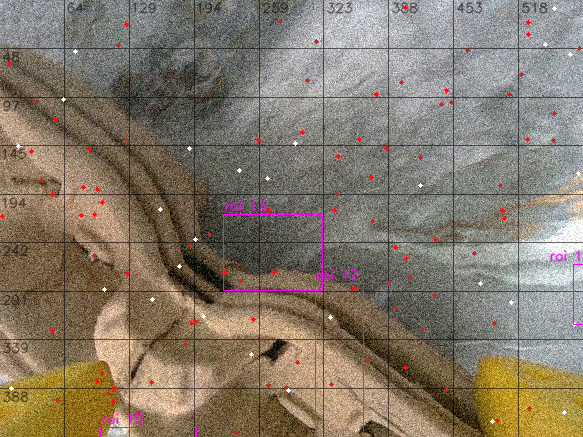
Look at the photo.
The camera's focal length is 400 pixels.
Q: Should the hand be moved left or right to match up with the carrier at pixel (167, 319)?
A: In this image, the carrier at pixel (167, 319) sits on the gripper's left.
